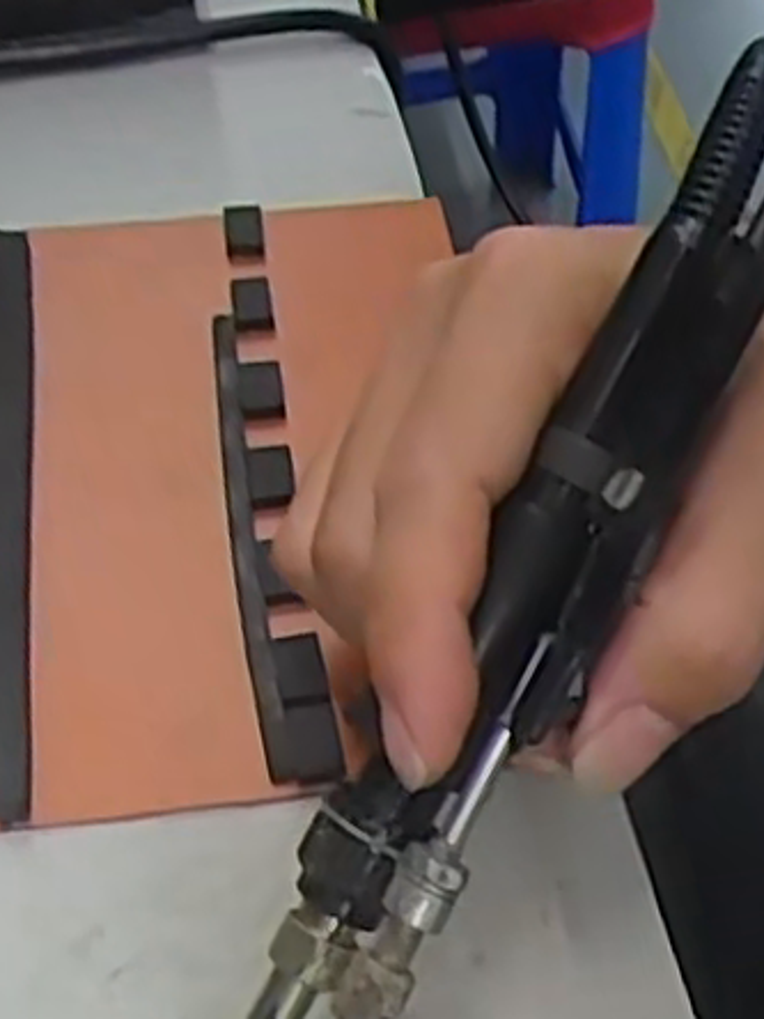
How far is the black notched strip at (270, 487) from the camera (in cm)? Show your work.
Endpoints: (226, 208), (314, 787)
Real size ≈ 13.7 cm
Size in the image = √((314 − 226)² + (787 − 208)²) = 586 px
Focal length ≈ 1440 px
Depth = focal length × real size ÷ size in the image = 1440 × 13.7 ÷ 586 = 33.7 cm
